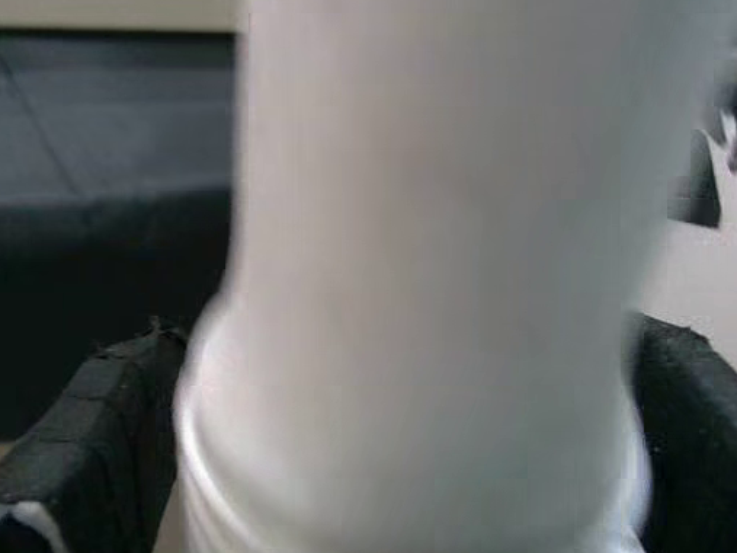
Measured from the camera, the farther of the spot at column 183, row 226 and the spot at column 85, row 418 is the spot at column 183, row 226.
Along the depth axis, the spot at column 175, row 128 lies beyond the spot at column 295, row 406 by 20.2 centimetres.
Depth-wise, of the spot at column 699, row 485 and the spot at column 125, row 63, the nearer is the spot at column 699, row 485.
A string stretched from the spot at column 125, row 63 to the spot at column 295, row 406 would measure 28.2 centimetres.
